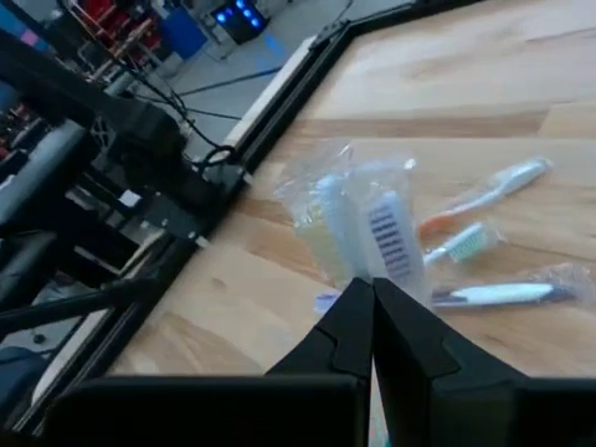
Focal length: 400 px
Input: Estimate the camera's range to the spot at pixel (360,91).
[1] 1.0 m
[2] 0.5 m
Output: [2]
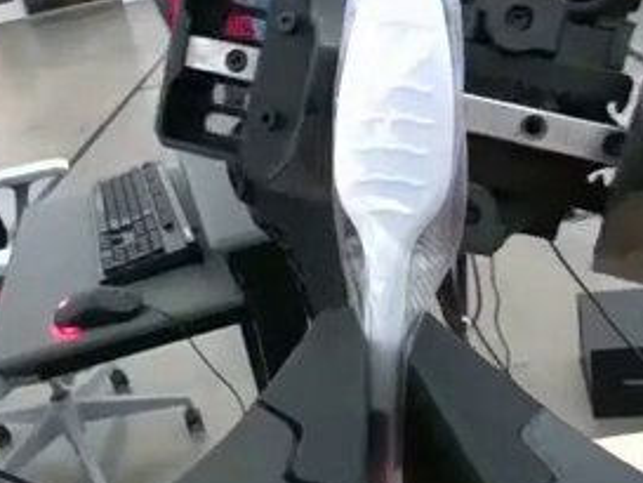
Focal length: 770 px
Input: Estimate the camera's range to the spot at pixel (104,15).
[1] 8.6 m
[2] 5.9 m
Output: [2]
